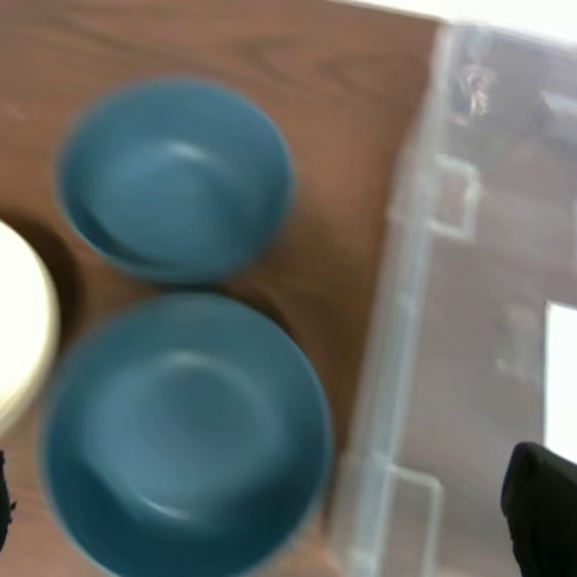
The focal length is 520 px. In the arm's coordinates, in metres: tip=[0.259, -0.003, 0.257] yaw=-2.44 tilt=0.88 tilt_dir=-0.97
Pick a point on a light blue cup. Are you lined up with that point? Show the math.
Light blue cup: at (175, 181)
Going straight down, the gripper lands at: (188, 506)
Offset right in the picture ~ -0.026 m
Offset up in the picture ~ 0.253 m
Picture right, in the arm's axes = (cos(yaw), sin(yaw)) = (cos(-2.44), sin(-2.44)) = (-0.764, -0.645)
Picture up, in the arm's axes = (-sin(yaw), cos(yaw)) = (0.645, -0.764)
Move = offset right * picture right + offset up * picture up = -0.026 * (-0.764, -0.645) + 0.253 * (0.645, -0.764) = (0.183, -0.177) m
Target = tip + move = (0.259, -0.003) + (0.183, -0.177) = (0.442, -0.180) m
Length of the move = sqrt(0.183**2 + (-0.177)**2) = 0.255 m
Lined up (within 0.02 m)? 0.255 >= 0.02, so no
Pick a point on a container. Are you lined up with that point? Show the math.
Container: at (564, 335)
Going straight down, the gripper lands at: (188, 506)
Offset right in the picture ~ 0.294 m
Offset up in the picture ~ 0.130 m
Picture right, in the arm's axes = (cos(yaw), sin(yaw)) = (cos(-2.44), sin(-2.44)) = (-0.764, -0.645)
Picture up, in the arm's axes = (-sin(yaw), cos(yaw)) = (0.645, -0.764)
Move = offset right * picture right + offset up * picture up = 0.294 * (-0.764, -0.645) + 0.130 * (0.645, -0.764) = (-0.141, -0.289) m
Target = tip + move = (0.259, -0.003) + (-0.141, -0.289) = (0.118, -0.292) m
Length of the move = sqrt((-0.141)**2 + (-0.289)**2) = 0.322 m
Lined up (within 0.02 m)? 0.322 >= 0.02, so no
